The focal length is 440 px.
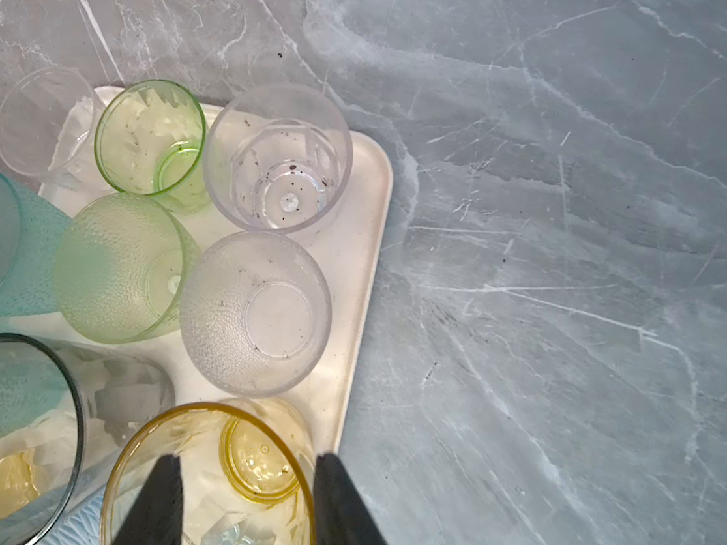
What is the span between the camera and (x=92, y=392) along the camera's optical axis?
0.175m

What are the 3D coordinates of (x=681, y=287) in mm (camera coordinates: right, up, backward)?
(190, -6, -333)

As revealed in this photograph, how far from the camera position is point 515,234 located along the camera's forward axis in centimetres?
33.2

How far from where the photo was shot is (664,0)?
363 millimetres

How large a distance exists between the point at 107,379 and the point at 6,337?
0.049 metres

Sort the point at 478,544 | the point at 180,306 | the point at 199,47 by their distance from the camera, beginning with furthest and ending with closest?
the point at 199,47
the point at 478,544
the point at 180,306

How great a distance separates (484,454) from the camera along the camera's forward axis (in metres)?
0.311

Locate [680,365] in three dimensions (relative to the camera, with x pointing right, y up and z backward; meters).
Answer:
(0.183, -0.049, -0.327)

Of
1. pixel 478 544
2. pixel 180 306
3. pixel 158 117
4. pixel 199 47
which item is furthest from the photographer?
pixel 199 47

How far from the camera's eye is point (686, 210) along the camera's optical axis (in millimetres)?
341

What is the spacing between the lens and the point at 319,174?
317mm

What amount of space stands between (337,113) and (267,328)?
4.53 inches

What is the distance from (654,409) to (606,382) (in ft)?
0.089

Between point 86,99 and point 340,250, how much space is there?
0.223 meters

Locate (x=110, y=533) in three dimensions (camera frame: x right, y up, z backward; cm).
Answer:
(-9.7, -9.4, -16.0)

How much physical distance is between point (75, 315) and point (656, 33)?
42.5 cm

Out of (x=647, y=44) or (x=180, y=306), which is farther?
(x=647, y=44)

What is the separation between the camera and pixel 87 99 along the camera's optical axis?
0.290 meters

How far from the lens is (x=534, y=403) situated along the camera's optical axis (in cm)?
31.8

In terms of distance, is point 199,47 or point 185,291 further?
point 199,47

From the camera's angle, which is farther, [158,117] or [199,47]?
[199,47]

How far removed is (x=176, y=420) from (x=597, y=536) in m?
0.261

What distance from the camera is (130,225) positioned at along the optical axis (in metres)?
0.214
